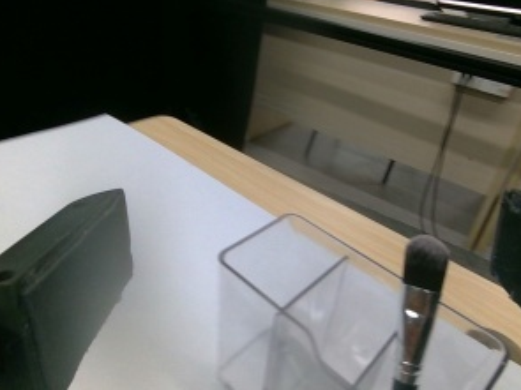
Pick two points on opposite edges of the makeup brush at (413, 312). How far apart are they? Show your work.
Physical size ~ 1.5 cm
Endpoints: (401, 311), (434, 314)
Apparent size = sqrt((434 - 401)**2 + (314 - 311)**2) = 33 px
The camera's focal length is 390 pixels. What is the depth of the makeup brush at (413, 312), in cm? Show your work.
Distance = focal length * physical size / apparent size = 390 * 1.5 / 33 = 17.7 cm
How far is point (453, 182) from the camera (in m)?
1.387
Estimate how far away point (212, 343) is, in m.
0.262
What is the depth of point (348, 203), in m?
1.655
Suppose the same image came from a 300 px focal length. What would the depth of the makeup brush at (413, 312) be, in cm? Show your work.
Distance = focal length * physical size / apparent size = 300 * 1.5 / 33 = 13.6 cm
